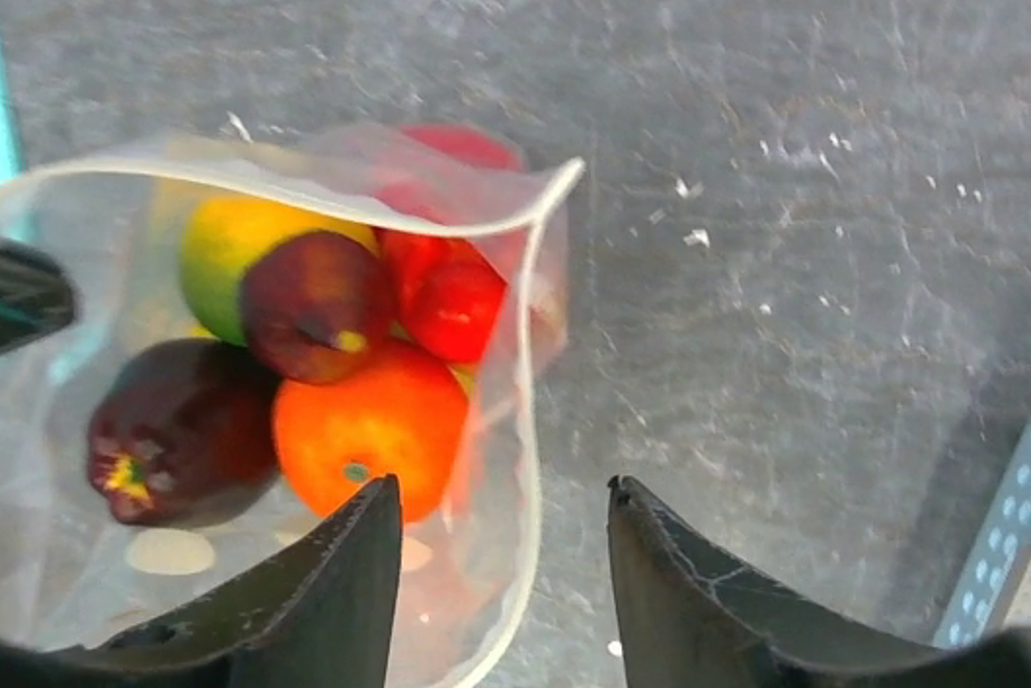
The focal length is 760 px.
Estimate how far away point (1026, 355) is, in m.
0.338
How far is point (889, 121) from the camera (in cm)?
34.7
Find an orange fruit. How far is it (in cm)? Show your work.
Position in the image: (392, 418)
Opposite edges: (272, 422), (461, 434)
Size in pixels = √((461 − 272)² + (434 − 422)²) = 189 px
True size ≈ 6.9 cm
Distance = focal length × true size ÷ size in pixels = 760 × 6.9 ÷ 189 = 27.7 cm
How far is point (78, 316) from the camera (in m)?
0.177
